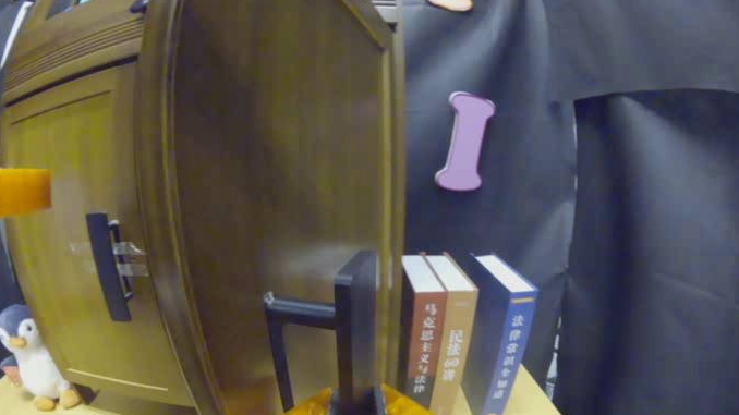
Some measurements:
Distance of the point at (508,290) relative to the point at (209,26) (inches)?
That's roughly 16.5in.
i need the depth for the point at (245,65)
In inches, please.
About 4.8in from the camera.
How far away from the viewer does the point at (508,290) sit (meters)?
The point at (508,290) sits about 0.398m away.
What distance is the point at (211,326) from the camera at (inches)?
The camera is 4.3in from the point at (211,326).
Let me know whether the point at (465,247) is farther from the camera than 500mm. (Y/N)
Y
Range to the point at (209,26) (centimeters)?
It's about 10.0cm away.
